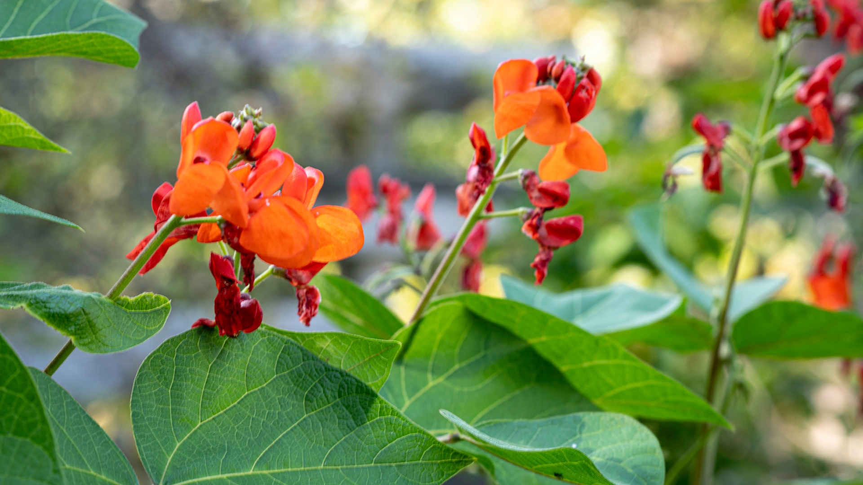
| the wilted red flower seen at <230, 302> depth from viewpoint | 8.4 inches. |
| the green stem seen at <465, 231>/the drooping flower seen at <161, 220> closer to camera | The drooping flower. |
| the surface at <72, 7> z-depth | 10.6 inches. |
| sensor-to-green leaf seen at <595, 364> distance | 11.0 inches. |
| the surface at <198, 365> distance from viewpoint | 8.4 inches. |
